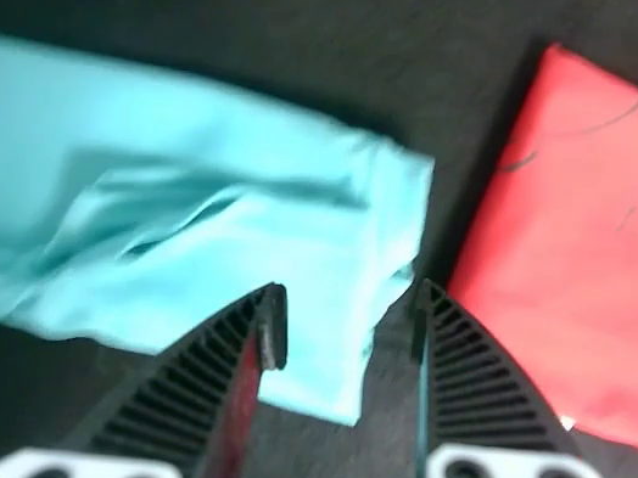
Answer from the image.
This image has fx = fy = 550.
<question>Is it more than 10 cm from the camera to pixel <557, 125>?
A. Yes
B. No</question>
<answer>A</answer>
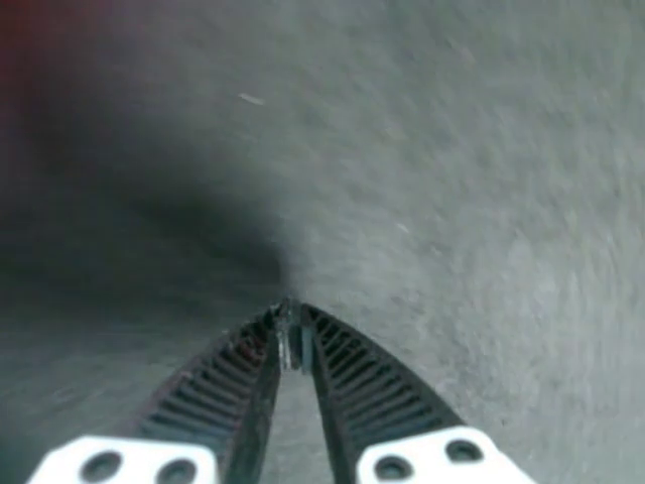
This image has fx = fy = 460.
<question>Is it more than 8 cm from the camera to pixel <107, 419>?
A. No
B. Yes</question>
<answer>B</answer>
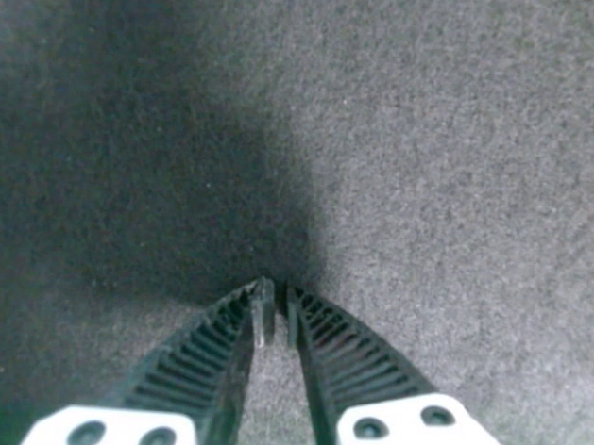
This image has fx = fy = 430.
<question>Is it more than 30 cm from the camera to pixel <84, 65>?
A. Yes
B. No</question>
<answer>B</answer>
